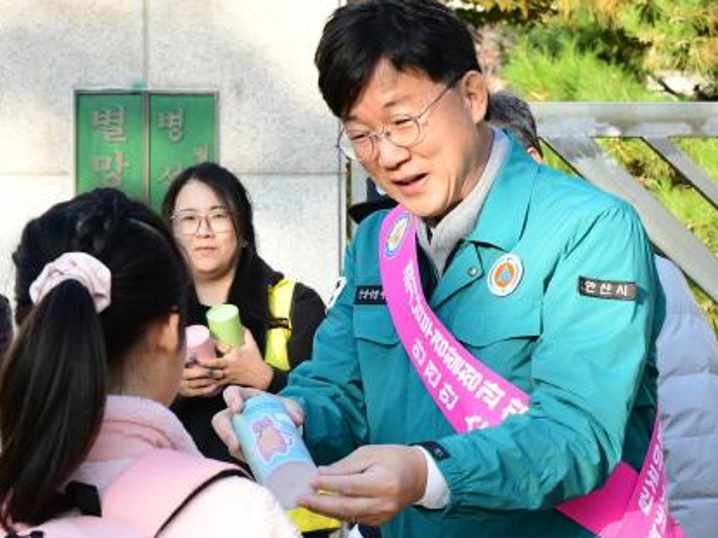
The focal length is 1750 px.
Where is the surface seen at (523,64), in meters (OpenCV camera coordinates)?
(0.88, -1.10, 9.42)

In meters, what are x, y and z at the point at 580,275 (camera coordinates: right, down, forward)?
(0.33, 0.01, 2.64)

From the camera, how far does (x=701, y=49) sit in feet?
28.6

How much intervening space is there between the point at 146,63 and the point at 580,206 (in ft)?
14.1

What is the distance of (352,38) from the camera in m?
2.79

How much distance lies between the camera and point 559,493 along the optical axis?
251cm

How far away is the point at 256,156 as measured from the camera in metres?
6.73

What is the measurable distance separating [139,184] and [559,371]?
418 cm

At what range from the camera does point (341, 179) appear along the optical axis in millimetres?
6792

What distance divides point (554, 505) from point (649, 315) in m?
0.32

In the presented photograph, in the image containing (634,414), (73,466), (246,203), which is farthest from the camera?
(246,203)

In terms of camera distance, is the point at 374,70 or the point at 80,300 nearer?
the point at 80,300

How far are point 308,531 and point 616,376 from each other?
2.33 m

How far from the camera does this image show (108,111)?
6.69 m

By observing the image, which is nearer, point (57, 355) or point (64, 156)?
point (57, 355)

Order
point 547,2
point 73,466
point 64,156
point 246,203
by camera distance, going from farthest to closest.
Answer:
point 547,2 → point 64,156 → point 246,203 → point 73,466

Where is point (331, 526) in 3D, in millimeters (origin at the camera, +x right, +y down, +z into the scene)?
(-76, 710, 4809)

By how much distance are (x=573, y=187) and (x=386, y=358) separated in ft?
1.43

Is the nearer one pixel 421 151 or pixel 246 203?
pixel 421 151

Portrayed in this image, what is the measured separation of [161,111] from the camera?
262 inches

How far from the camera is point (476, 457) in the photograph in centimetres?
244

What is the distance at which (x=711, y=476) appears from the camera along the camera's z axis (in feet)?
12.0

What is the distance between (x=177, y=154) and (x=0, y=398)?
4403 mm
